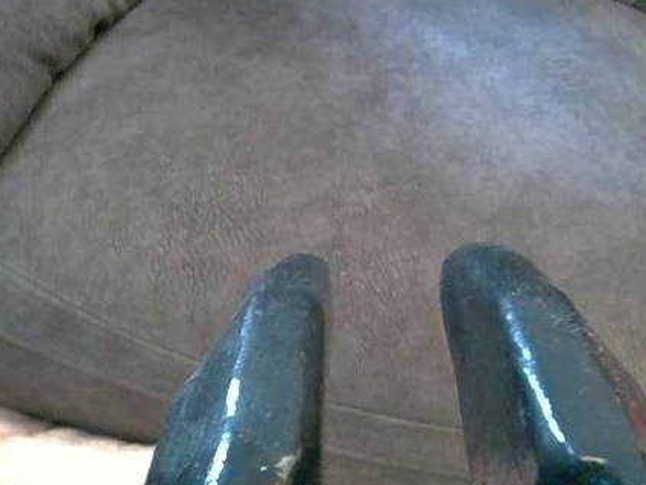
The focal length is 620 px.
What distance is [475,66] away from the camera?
46.2cm

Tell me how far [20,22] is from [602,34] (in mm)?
479

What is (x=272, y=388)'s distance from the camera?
0.060m

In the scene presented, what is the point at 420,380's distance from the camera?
351mm

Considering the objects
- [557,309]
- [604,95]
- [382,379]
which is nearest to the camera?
[557,309]

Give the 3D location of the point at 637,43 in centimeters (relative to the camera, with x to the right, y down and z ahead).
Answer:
(29.3, -18.6, 56.8)

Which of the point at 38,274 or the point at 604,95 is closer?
the point at 38,274

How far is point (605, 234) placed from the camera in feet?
1.276

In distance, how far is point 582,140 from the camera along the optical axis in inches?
17.00

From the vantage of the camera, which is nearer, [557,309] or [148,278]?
[557,309]

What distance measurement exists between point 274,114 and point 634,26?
0.416 m

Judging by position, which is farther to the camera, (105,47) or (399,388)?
(105,47)

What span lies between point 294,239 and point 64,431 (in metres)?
0.223

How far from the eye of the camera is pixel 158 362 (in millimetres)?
361

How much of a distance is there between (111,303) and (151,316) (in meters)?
0.024

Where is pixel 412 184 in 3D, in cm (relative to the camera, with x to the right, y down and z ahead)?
(5.6, -3.7, 38.4)

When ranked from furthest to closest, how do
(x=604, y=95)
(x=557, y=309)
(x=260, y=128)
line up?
(x=604, y=95) > (x=260, y=128) > (x=557, y=309)

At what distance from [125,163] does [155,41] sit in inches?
4.57

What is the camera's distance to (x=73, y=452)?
40.2 cm

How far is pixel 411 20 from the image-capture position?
491 mm

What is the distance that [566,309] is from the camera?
0.231 ft

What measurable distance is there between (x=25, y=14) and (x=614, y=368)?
15.81 inches

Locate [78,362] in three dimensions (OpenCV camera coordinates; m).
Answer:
(-0.149, 0.073, 0.370)
